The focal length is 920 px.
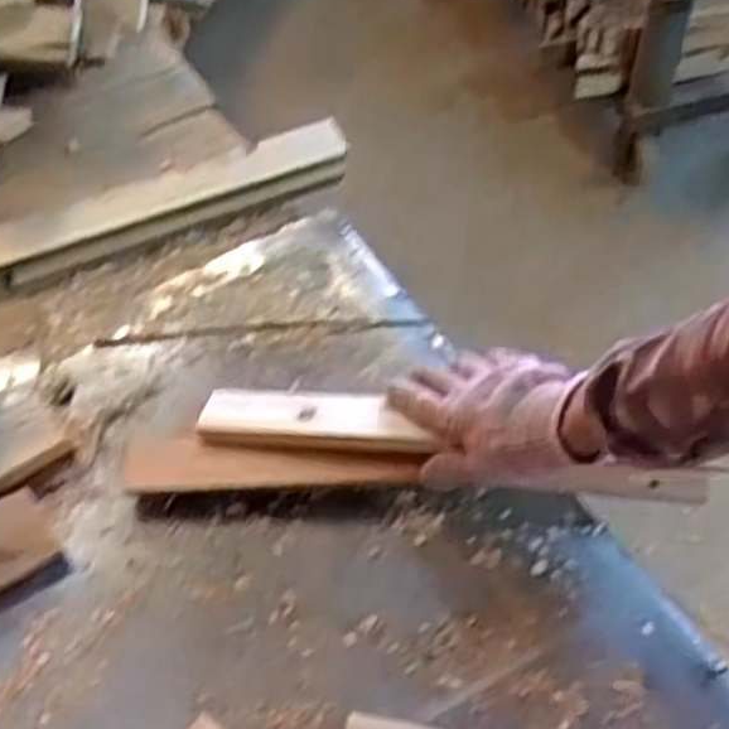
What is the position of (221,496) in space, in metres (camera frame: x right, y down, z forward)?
(-0.118, 0.110, 0.739)

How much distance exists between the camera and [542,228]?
5.911 ft

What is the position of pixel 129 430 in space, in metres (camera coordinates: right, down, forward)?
(-0.205, 0.059, 0.784)

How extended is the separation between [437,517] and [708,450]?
0.234m

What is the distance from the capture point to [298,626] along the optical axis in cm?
67.3

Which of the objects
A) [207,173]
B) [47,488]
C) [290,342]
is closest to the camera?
[47,488]

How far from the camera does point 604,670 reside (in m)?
0.634

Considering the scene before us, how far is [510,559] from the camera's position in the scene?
27.28 inches

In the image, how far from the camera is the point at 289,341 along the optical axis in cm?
84.4

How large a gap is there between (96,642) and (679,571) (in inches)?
39.81

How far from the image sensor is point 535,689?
2.065ft

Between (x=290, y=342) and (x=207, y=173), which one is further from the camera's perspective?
(x=207, y=173)

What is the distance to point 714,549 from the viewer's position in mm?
1404

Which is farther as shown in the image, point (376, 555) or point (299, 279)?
point (299, 279)

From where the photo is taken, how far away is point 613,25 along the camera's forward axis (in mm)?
1677

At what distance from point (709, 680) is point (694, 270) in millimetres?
1420

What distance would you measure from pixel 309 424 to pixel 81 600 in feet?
0.736

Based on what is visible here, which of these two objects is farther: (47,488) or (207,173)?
(207,173)

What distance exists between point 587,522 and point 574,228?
3.922ft

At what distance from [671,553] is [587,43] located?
35.62 inches

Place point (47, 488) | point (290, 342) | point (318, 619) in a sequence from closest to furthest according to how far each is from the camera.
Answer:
point (318, 619) < point (47, 488) < point (290, 342)

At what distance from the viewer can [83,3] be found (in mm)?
984

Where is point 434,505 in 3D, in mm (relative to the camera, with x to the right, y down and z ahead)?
(55, 114, 727)
